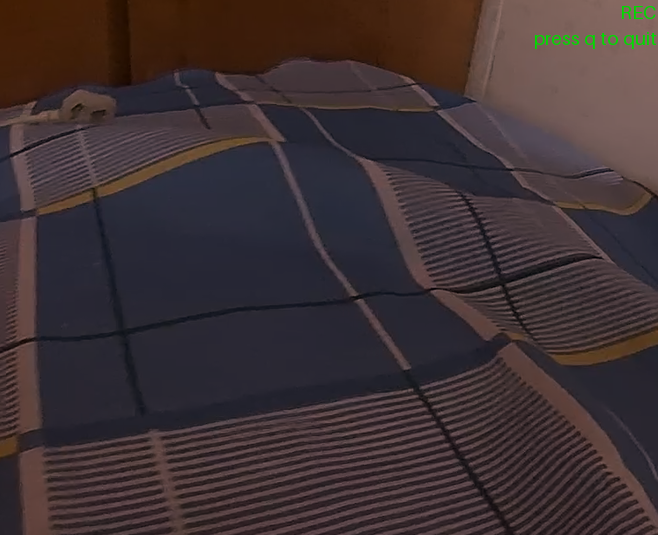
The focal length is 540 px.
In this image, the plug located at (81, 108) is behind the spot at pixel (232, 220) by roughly 3.0 inches.
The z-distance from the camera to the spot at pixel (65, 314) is 7.4 inches.
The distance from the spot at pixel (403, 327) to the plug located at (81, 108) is 10.4 inches.
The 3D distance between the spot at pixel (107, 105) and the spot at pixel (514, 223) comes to 10.6 inches.
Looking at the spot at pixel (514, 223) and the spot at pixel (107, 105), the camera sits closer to the spot at pixel (514, 223).
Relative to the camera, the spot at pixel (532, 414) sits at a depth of 6.7 inches.
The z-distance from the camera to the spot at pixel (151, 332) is 7.4 inches.
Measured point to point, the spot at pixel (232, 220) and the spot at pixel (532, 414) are 6.2 inches apart.
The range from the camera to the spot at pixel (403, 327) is 8.4 inches.
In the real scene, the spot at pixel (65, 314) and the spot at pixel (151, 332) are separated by 1.5 inches, point to point.
